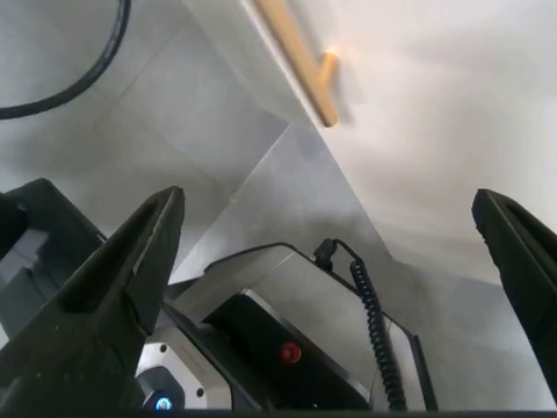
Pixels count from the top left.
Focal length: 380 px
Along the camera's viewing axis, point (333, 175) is 35.9 inches out.
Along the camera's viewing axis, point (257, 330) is 23.0 inches out.
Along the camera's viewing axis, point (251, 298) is 23.9 inches out.
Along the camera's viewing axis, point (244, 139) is 37.0 inches out.
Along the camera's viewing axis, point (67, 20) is 24.0 inches out.
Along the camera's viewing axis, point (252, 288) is 24.2 inches out.
